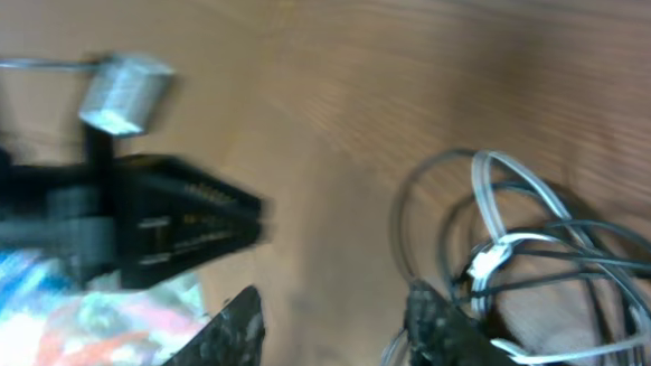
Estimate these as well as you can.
[request] If you measured from the camera, would the spot at (285, 31) or the spot at (302, 91) be closer?
A. the spot at (302, 91)
B. the spot at (285, 31)
[reply] A
[request] If you measured from the camera, would the spot at (210, 299) or the spot at (166, 310) be closer?
A. the spot at (166, 310)
B. the spot at (210, 299)
[reply] B
[request] If you measured from the camera, would the spot at (537, 99) or the spot at (323, 307) be closer?
A. the spot at (537, 99)
B. the spot at (323, 307)
[reply] A
[request] What depth would a depth sensor at the camera report for the spot at (383, 228)?
A. 19.5 cm
B. 81.1 cm
C. 39.7 cm
D. 9.5 cm
[reply] C
[request] Not the pixel distance, the real one: how far is the spot at (302, 91) from the spot at (210, 299)?
A. 46.0 cm
B. 81.8 cm
[reply] A
[request] Measure the spot at (383, 228) to the spot at (285, 31), straight line.
A. 54.5 cm
B. 33.1 cm
[reply] A
[request] What's the spatial distance between the spot at (537, 99) and the spot at (323, 307)?
A. 22.8 cm
B. 32.1 cm
[reply] B
